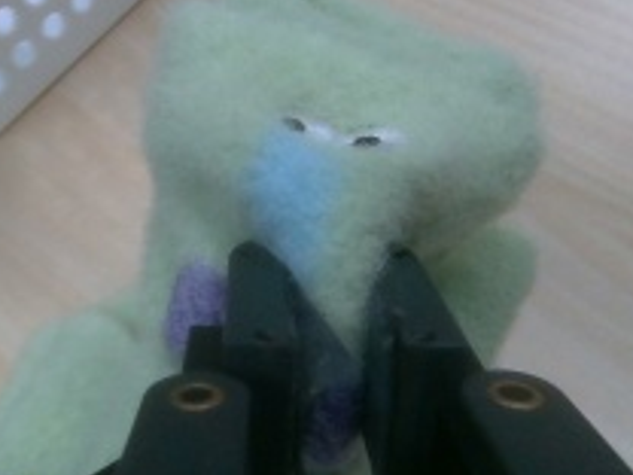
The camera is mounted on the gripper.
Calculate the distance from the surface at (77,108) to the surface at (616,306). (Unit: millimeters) 191 mm
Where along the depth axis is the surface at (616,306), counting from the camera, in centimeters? 19.3 cm
